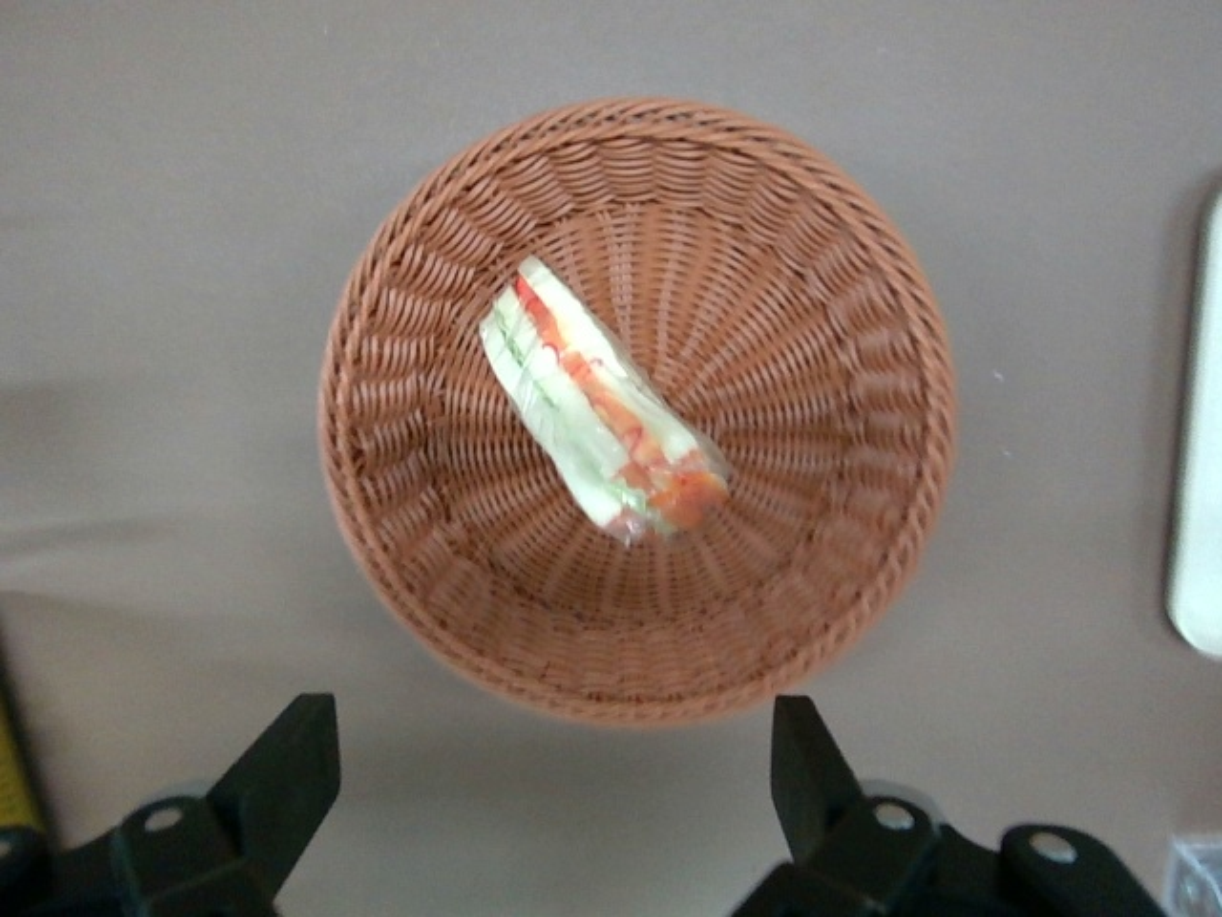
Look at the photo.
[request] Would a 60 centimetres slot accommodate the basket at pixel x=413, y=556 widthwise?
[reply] Yes
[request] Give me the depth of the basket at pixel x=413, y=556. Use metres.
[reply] Roughly 0.371 metres from the viewpoint.
